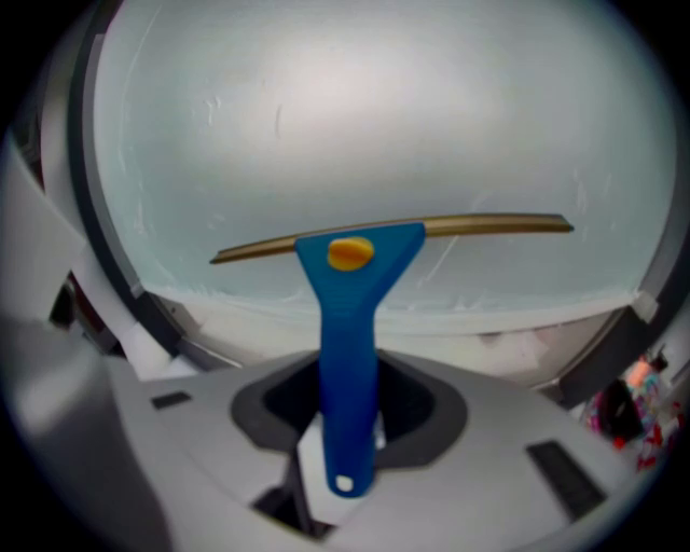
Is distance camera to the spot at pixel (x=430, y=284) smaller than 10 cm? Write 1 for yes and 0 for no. 0
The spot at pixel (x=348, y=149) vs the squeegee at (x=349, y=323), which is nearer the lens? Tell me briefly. The squeegee at (x=349, y=323) is in front.
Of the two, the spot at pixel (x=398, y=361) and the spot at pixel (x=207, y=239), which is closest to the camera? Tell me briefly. the spot at pixel (x=398, y=361)
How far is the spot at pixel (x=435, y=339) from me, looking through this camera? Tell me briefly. About 52.7 cm from the camera.
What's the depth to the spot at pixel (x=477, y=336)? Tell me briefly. About 50.2 cm.
